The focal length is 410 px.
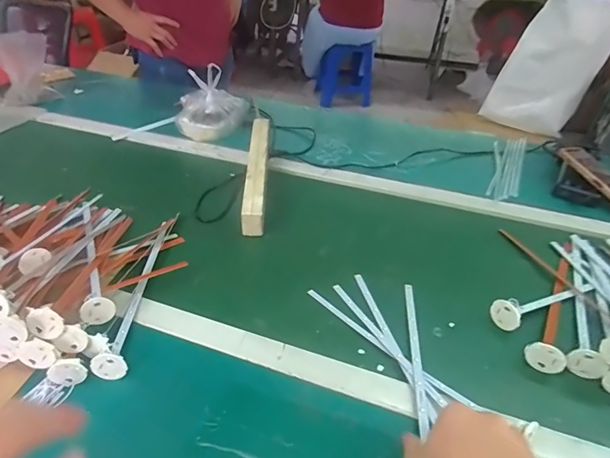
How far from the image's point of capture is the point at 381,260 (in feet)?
2.151

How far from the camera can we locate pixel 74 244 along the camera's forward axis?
567 mm

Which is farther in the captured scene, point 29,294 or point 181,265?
point 181,265

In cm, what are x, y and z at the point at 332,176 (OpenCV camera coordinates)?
(5.4, -10.7, 85.0)

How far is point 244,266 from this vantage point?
62.7 cm

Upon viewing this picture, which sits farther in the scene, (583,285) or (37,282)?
(583,285)

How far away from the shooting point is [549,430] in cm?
45.5

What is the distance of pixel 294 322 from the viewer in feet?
1.810

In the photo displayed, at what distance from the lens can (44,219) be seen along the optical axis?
1.926ft

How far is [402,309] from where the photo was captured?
581mm

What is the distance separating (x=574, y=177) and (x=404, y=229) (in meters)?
0.384

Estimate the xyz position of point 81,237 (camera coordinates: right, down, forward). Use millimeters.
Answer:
(-337, 13, 588)

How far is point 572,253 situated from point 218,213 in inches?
23.05

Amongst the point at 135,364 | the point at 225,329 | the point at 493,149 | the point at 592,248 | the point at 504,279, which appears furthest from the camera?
the point at 493,149

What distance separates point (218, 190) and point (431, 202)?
0.402 meters

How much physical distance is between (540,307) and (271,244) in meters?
0.386

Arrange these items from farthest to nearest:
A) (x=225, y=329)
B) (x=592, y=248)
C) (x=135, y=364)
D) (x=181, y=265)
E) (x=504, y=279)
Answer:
(x=592, y=248) → (x=504, y=279) → (x=181, y=265) → (x=225, y=329) → (x=135, y=364)

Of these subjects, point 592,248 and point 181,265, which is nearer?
point 181,265

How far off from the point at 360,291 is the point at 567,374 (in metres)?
0.261

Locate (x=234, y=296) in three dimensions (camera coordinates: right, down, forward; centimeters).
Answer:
(-10.1, 9.5, 57.7)

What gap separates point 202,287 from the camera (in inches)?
22.85

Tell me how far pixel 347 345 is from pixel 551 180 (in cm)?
61.4

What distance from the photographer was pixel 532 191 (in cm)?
84.5
